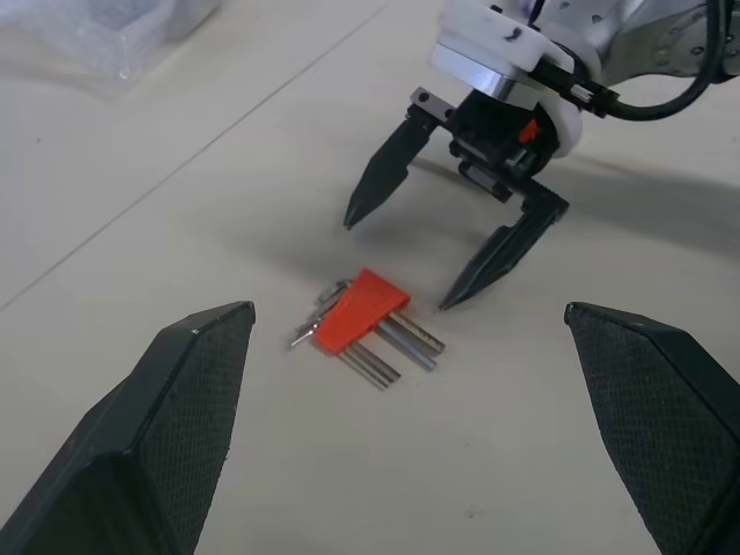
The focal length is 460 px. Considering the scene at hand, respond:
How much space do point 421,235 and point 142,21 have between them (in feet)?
1.191

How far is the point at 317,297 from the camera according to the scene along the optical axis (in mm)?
249

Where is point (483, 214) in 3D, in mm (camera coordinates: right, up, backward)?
(72, 42, -288)

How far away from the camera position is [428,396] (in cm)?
21.2

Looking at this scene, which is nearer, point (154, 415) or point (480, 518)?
point (154, 415)

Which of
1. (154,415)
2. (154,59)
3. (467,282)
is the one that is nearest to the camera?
(154,415)

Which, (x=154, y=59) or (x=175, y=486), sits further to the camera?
(x=154, y=59)

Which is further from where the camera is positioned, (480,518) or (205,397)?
(480,518)

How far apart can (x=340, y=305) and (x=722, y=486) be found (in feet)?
0.613

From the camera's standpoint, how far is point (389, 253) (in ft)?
0.879

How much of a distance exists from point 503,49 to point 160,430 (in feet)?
0.580

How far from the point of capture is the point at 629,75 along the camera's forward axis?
0.776 ft

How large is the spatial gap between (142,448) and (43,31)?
490 millimetres

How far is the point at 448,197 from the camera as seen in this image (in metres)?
0.298

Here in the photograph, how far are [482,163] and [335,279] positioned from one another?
99 mm

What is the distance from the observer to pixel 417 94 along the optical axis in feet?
0.823

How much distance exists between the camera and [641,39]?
0.221m

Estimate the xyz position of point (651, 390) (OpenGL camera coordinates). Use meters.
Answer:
(0.045, -0.018, -0.072)

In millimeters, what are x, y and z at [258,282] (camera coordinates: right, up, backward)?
(-62, -1, -254)

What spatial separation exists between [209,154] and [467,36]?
0.719 feet

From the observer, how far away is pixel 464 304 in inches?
9.65

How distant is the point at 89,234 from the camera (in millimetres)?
280

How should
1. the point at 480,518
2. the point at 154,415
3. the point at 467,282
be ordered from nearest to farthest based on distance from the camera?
the point at 154,415 → the point at 480,518 → the point at 467,282
